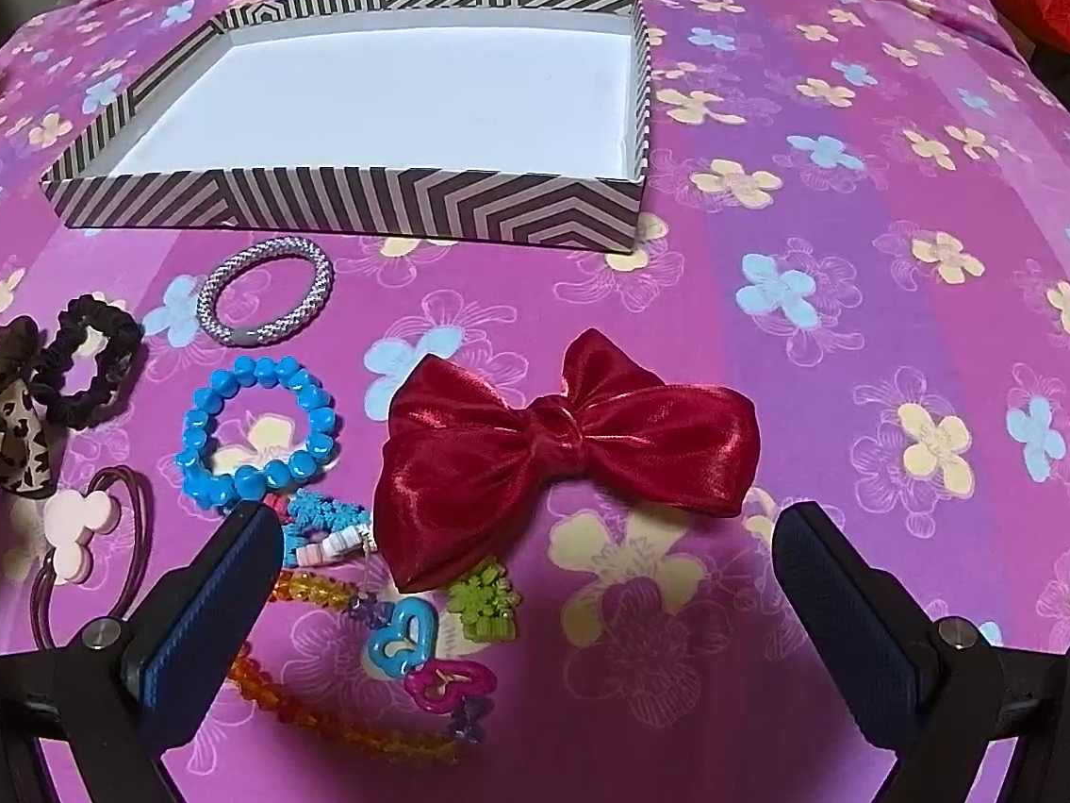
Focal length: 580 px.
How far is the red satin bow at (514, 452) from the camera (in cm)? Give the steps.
Physical size ≈ 10.8 cm
Edges: (376, 486), (746, 396)
Size in pixels = √((746 − 376)² + (486 − 396)²) = 381 px
Distance from the camera = focal length × physical size / size in pixels = 580 × 10.8 / 381 = 16.4 cm
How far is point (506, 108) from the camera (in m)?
0.305
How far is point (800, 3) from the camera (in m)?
0.443
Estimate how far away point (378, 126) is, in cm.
29.8
